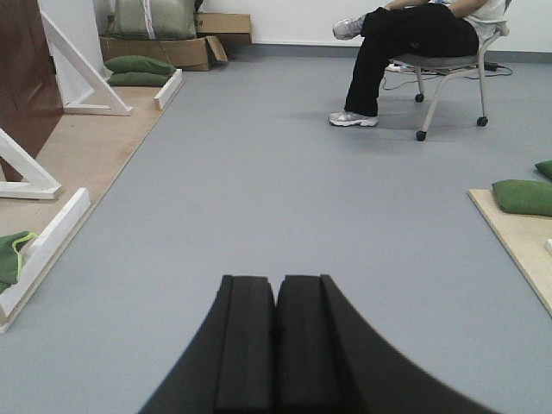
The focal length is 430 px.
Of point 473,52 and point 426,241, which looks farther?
point 473,52

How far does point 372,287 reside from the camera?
1422 millimetres

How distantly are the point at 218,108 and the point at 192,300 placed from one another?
1.712 metres

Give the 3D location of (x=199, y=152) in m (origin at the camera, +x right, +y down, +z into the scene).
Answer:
(-0.395, -0.221, 2.247)

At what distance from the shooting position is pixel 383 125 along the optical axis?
263.2 cm

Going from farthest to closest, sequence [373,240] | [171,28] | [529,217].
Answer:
[171,28]
[529,217]
[373,240]

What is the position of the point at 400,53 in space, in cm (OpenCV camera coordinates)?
(69.6, -77.9, 238.4)

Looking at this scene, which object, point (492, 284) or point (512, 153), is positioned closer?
point (492, 284)

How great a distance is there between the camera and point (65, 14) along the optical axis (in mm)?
2581

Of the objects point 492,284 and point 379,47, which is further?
point 379,47

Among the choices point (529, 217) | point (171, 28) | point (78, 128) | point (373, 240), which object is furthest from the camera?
point (171, 28)

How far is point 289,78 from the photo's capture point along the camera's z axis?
3.409 m

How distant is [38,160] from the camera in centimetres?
209.8

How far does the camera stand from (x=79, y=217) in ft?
5.512

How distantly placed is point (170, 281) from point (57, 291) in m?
0.349

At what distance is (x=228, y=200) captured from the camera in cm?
185.7

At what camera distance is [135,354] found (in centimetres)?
118.0

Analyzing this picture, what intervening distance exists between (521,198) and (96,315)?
1661mm

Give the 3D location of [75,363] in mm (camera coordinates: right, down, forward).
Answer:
(-530, 451, 1149)

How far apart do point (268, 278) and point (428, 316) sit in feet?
1.669

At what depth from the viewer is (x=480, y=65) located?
2323 millimetres

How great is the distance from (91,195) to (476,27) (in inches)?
81.24

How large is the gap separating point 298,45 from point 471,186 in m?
2.432
